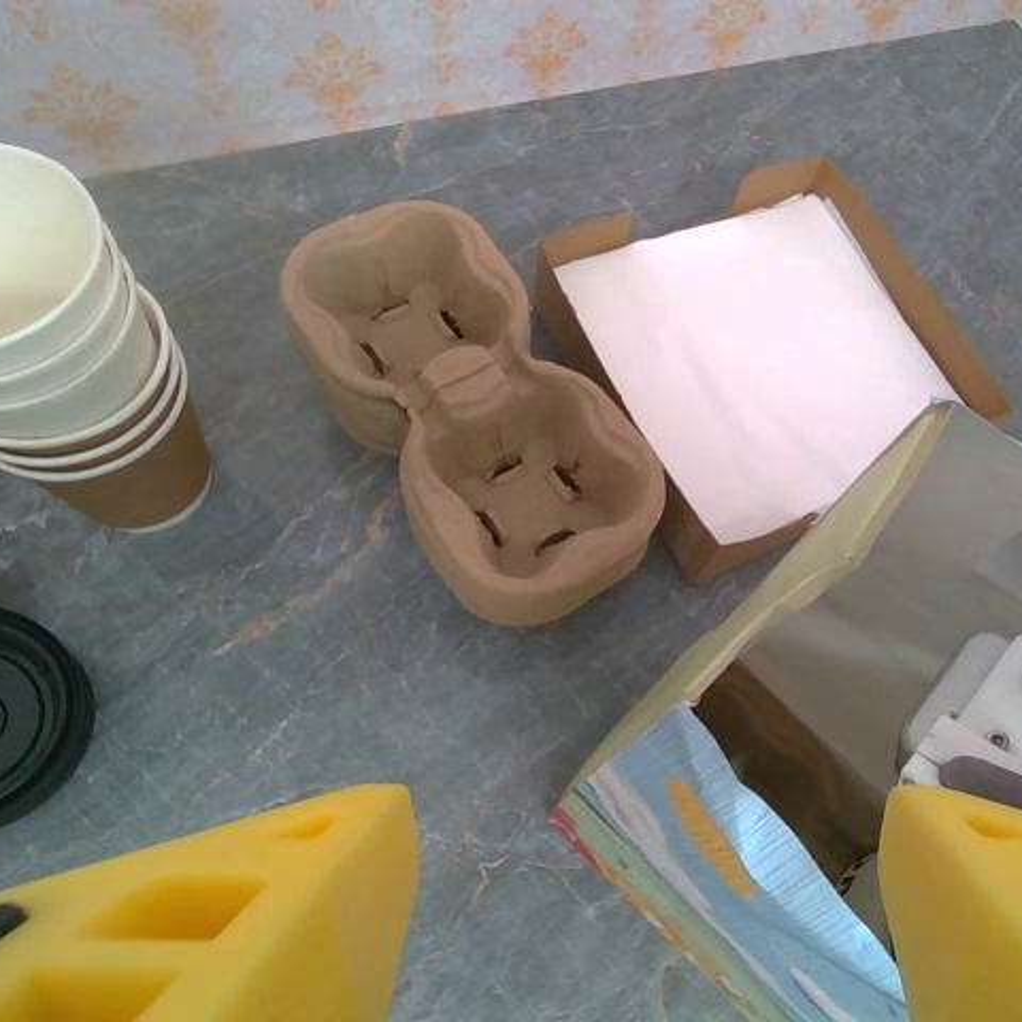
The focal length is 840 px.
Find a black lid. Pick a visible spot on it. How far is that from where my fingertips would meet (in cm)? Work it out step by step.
Where the fingertips would meet: pixel (647, 823), depth ≈ 9.4 cm
Black lid: pixel (30, 697), depth ≈ 35.0 cm
Forward = object depth − fingertip depth = 35.0 − 9.4 = 25.6 cm
Right of the fingertips ≈ -25.7 cm
Down from the fingertips ≈ 4.3 cm
Straight-line distance = √(forward² + right² + down²) = √(25.6² + (-25.7)² + 4.3²) = 36.5 cm
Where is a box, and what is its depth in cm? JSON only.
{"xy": [778, 182], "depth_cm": 53.7}
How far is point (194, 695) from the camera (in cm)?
39.8
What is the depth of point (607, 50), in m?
0.587
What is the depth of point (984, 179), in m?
0.640
